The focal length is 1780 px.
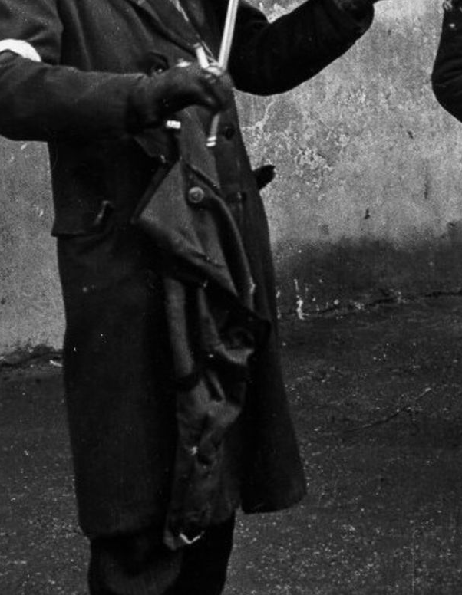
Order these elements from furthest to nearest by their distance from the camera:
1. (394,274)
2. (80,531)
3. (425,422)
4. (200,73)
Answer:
(394,274) > (425,422) > (80,531) > (200,73)

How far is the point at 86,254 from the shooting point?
148 inches

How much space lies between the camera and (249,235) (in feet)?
12.7

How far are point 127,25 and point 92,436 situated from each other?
2.85 ft

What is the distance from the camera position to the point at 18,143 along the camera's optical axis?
678 cm

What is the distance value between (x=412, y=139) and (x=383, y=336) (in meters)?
0.93

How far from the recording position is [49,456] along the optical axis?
604cm

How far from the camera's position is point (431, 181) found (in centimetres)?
778

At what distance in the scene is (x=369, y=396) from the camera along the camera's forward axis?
6.59 meters

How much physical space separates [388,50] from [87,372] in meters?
4.09

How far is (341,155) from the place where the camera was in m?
7.55

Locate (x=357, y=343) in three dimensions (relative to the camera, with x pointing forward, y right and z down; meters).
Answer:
(7.26, 0.51, 0.19)

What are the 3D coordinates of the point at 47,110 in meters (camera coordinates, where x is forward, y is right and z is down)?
(3.49, -0.36, -0.37)

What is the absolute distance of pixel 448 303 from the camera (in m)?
7.85

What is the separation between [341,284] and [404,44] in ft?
3.51

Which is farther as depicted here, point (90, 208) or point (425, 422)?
point (425, 422)

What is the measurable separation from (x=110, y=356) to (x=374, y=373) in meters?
3.21

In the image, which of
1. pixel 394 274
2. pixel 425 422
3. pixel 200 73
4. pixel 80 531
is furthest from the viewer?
pixel 394 274

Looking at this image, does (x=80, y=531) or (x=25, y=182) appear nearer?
(x=80, y=531)

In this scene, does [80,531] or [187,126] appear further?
[80,531]

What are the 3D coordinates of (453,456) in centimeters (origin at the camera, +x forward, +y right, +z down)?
(585, 73, 52)

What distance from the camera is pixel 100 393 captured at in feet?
12.4

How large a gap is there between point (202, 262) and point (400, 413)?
284cm
